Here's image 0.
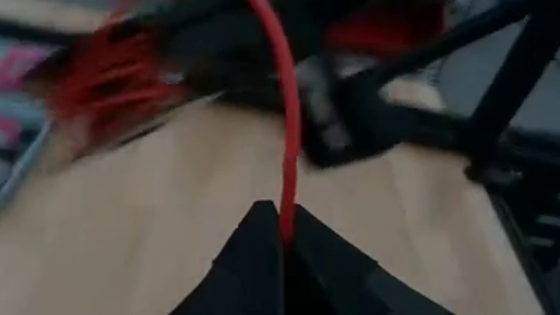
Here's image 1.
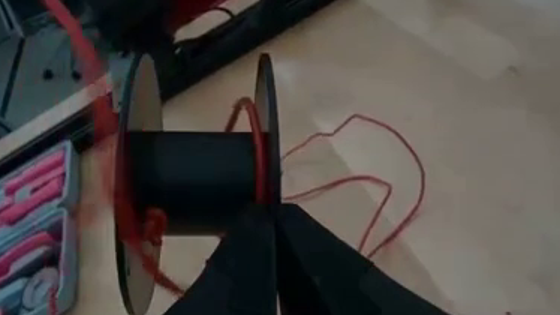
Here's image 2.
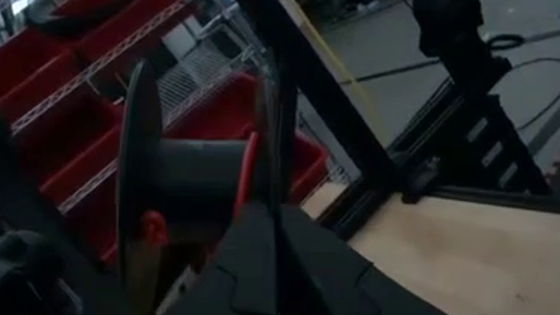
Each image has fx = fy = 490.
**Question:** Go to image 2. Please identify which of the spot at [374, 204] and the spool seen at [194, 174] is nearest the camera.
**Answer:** spool seen at [194, 174]

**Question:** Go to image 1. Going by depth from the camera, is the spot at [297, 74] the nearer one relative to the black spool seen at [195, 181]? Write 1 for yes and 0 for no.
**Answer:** 0

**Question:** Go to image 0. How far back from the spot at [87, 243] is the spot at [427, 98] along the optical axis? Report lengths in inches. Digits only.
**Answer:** 14.2

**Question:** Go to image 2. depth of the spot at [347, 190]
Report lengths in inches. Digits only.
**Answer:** 28.3

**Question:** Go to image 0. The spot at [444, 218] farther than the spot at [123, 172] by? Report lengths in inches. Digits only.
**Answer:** 2.9

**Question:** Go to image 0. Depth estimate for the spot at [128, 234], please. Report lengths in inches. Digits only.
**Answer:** 16.9

